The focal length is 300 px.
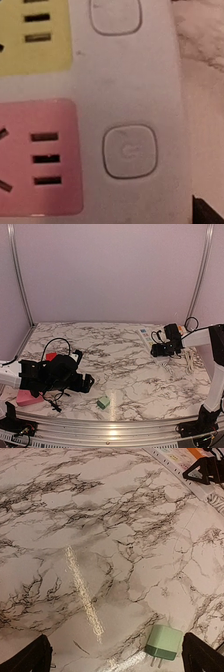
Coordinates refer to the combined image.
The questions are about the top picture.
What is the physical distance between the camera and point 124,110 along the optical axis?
84mm

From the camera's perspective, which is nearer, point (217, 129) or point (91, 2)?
point (91, 2)

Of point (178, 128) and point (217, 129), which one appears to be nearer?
point (178, 128)

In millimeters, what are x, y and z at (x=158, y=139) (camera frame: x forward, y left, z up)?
(85, -13, -8)

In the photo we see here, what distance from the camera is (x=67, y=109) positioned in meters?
0.083

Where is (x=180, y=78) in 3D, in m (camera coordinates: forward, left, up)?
(0.086, -0.020, 0.009)

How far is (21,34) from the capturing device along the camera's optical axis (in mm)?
83

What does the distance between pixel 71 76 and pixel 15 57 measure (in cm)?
1.7

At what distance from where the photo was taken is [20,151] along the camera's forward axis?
82 mm

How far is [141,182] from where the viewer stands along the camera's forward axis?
0.084 metres

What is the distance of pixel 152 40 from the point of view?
0.086m

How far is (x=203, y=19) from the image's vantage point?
122 mm

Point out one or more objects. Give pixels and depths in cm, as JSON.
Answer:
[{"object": "pink socket", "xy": [23, 157], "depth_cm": 8.2}, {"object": "yellow socket", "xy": [17, 22], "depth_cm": 8.3}]

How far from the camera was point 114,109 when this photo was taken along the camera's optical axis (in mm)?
84

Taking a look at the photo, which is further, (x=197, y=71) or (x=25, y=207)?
(x=197, y=71)

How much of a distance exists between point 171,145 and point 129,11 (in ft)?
0.132

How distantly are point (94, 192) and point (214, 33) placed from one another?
0.082 meters
